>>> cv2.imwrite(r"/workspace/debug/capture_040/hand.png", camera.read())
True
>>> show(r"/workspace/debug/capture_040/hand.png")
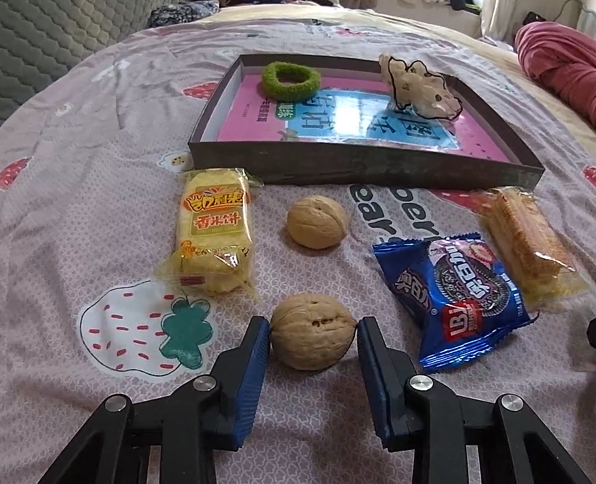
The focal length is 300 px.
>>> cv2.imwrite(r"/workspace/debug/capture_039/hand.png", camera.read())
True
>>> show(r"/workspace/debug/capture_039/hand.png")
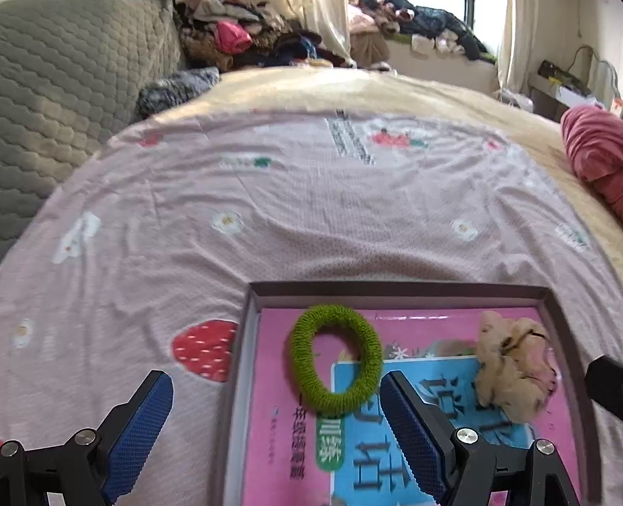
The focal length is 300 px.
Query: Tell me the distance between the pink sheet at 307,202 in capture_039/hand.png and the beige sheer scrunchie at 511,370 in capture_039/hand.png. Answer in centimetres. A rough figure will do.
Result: Approximately 27 cm
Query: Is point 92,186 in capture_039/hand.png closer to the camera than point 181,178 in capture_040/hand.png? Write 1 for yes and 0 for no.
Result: 0
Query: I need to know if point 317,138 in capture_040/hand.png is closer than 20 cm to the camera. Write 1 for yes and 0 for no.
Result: 0
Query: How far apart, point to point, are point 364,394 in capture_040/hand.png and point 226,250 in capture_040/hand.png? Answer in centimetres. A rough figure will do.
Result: Approximately 9 cm
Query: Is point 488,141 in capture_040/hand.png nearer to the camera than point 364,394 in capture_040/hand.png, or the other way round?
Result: Point 364,394 in capture_040/hand.png
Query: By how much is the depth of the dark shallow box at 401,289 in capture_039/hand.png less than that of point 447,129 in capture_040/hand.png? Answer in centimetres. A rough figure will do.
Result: 5 cm
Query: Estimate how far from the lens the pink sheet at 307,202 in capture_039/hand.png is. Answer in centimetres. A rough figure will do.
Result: Approximately 35 cm
